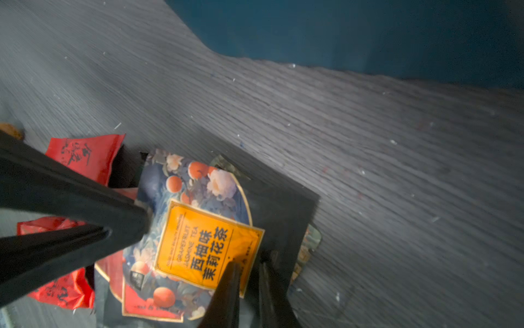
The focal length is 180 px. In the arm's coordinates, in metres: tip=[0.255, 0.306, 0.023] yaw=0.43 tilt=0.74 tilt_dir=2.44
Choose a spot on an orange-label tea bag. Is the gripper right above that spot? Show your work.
Orange-label tea bag: at (204, 241)
Going straight down, the gripper lands at: (255, 269)
Offset right in the image ~ -0.020 m
Offset up in the image ~ 0.015 m
Image right, in the arm's axes = (cos(yaw), sin(yaw)) = (cos(0.43), sin(0.43)) = (0.909, 0.417)
Image up, in the arm's axes = (-sin(yaw), cos(yaw)) = (-0.417, 0.909)
Move = offset right * image right + offset up * image up = -0.020 * (0.909, 0.417) + 0.015 * (-0.417, 0.909) = (-0.024, 0.005) m
Goal = tip + move = (0.255, 0.306) + (-0.024, 0.005) = (0.231, 0.311) m
Distance to move = sqrt((-0.024)**2 + 0.005**2) = 0.025 m
Lined up (within 0.02 m)? 0.025 >= 0.02, so no
